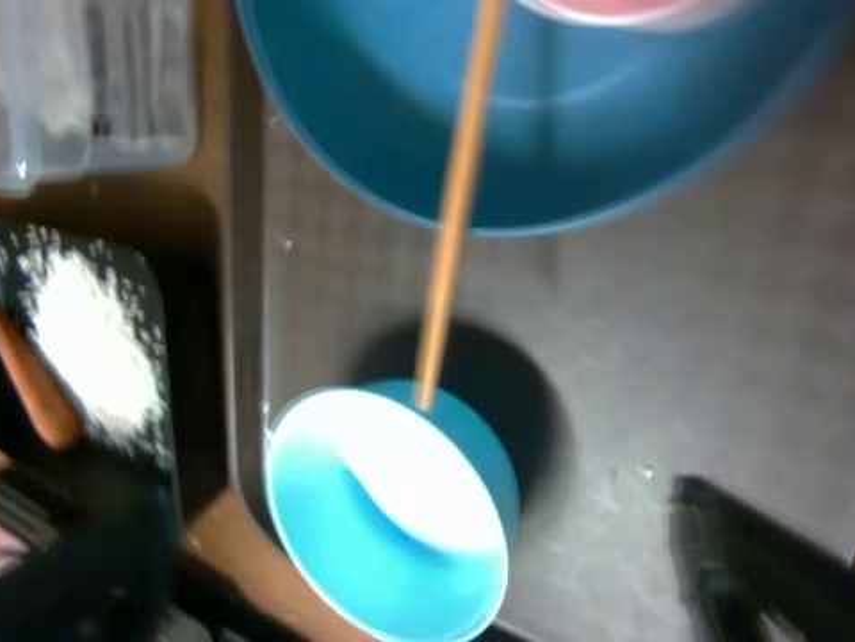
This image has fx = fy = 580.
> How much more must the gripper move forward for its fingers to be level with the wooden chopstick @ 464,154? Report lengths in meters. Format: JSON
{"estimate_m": 0.149}
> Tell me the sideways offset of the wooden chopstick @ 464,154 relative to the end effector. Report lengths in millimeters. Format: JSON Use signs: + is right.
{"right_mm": 19}
